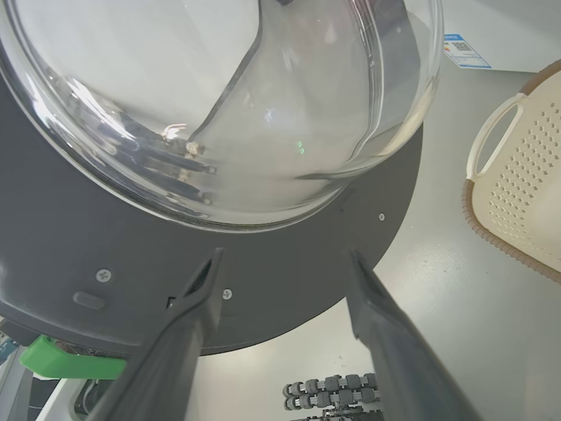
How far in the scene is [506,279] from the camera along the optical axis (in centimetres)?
39.6

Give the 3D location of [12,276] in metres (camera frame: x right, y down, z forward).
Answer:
(-0.139, 0.034, 0.141)

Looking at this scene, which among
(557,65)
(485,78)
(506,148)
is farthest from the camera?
(485,78)

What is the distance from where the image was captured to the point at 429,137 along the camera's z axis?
0.56m

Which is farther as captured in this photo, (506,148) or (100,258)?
(506,148)

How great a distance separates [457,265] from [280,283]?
1.225 feet

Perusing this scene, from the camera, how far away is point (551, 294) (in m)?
0.35

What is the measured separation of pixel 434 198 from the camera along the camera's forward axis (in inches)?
20.44

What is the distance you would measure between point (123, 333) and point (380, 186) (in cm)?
23.6

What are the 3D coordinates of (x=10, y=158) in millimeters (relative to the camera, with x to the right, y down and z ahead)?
(-143, -28, 143)

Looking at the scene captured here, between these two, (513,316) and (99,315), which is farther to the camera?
(513,316)

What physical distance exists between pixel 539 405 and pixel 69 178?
1.733ft

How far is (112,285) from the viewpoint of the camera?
0.16 m

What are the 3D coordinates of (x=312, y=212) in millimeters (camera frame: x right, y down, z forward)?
(27, 2, 232)

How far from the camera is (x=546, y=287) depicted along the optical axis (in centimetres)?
35.8

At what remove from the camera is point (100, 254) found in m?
0.16

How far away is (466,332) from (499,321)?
5.0cm

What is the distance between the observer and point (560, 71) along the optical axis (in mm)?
303

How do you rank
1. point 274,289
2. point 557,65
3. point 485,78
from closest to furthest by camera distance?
point 274,289 < point 557,65 < point 485,78

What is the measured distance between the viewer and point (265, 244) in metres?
0.21

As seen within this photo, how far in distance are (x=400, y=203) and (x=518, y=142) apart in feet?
0.68

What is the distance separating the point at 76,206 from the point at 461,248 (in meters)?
0.51

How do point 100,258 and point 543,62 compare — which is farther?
point 543,62
